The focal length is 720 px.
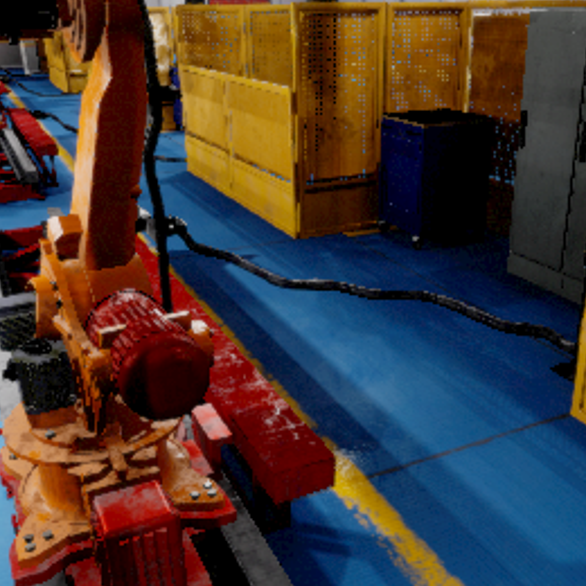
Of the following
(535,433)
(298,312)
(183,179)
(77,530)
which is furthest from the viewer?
(183,179)

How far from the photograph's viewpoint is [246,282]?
6.41 m

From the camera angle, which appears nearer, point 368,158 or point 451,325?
point 451,325

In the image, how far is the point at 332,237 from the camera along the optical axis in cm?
760

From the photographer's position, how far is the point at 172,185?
396 inches

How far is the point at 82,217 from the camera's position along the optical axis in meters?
2.88

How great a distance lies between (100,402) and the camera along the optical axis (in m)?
2.55

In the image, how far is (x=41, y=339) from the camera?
2697 millimetres

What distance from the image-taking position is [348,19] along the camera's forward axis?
706cm

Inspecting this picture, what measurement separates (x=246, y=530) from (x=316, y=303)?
3.30 m

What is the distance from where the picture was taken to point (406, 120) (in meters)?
6.88

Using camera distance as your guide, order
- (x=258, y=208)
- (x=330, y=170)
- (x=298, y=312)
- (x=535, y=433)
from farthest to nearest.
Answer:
(x=258, y=208) → (x=330, y=170) → (x=298, y=312) → (x=535, y=433)

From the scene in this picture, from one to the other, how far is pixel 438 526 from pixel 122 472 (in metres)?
1.58

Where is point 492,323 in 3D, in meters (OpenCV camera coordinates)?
(1.51, 0.23, 5.30)

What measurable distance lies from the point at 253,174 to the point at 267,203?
47 centimetres

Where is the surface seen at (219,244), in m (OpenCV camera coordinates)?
(-0.73, -0.49, 7.49)

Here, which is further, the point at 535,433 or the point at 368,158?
the point at 368,158

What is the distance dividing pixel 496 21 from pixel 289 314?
380 cm

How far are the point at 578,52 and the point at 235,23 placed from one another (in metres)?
6.45

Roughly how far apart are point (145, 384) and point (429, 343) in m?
3.15

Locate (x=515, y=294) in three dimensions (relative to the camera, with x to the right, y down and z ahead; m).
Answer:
(1.88, 0.01, 5.95)

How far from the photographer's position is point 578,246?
5560 millimetres

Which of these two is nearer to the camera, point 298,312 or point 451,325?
point 451,325
